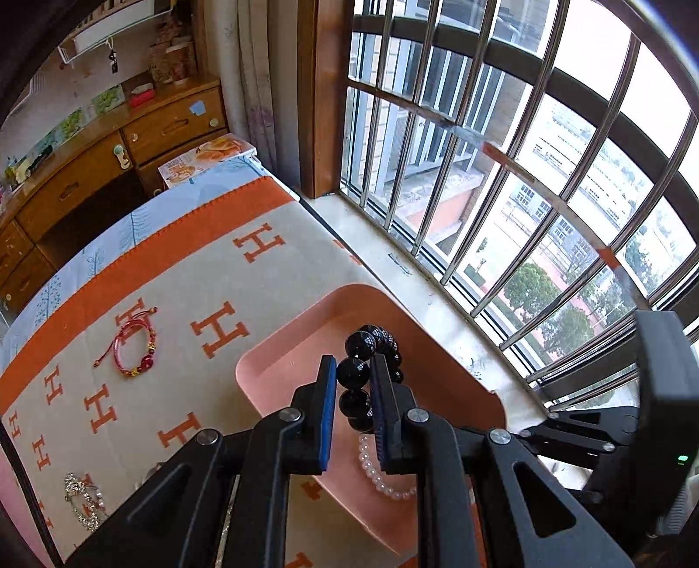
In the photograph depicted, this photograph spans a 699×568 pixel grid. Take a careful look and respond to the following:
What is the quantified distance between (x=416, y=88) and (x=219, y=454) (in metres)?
0.620

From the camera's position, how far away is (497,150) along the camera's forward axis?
0.360m

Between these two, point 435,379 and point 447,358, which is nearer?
point 447,358

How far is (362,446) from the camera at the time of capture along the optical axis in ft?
0.606

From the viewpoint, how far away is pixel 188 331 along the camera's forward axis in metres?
0.226

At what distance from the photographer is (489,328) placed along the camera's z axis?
2.015 ft

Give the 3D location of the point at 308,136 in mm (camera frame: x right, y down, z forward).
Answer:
(-113, -459, 670)

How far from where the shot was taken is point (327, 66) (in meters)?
0.490

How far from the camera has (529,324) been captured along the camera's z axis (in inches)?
19.22

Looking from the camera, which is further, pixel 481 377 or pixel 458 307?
pixel 458 307

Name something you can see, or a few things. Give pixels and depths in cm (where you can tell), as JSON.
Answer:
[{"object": "black bead bracelet", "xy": [369, 345]}, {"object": "pink tray", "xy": [441, 372], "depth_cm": 20.2}, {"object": "red cord bracelet", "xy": [130, 349]}, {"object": "H-pattern blanket", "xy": [174, 279], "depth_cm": 25.5}]

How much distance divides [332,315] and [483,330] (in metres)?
0.529

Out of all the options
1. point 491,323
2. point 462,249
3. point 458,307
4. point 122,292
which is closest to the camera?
point 122,292

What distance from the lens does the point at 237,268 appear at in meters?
0.267

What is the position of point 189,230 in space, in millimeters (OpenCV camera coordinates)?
(-201, -84, 292)

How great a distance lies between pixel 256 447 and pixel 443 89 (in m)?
0.589

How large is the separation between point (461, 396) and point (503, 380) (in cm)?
50.0

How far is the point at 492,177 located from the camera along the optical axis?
1.378 ft
